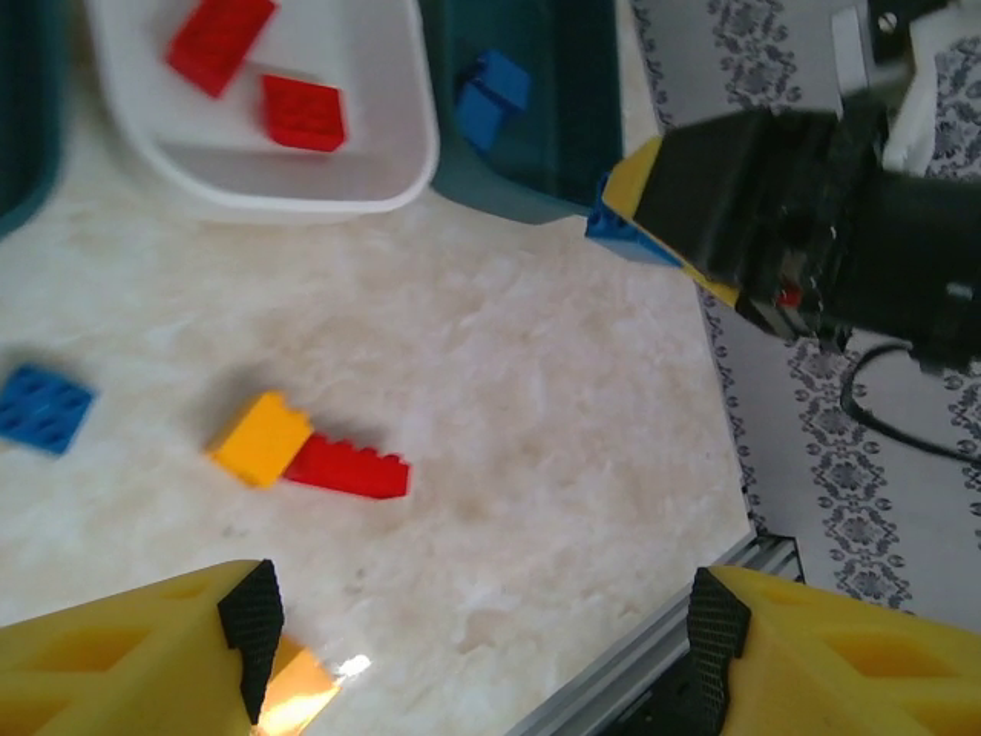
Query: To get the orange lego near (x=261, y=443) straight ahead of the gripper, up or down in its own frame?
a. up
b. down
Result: b
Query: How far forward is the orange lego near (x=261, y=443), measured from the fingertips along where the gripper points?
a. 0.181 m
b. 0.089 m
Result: a
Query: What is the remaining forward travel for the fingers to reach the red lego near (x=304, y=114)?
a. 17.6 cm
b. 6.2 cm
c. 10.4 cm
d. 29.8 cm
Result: d
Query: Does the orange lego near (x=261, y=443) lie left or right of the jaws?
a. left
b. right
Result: a
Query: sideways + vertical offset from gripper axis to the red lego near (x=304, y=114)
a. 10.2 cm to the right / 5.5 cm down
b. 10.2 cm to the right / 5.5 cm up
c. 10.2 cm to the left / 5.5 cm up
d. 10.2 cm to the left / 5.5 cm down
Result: c
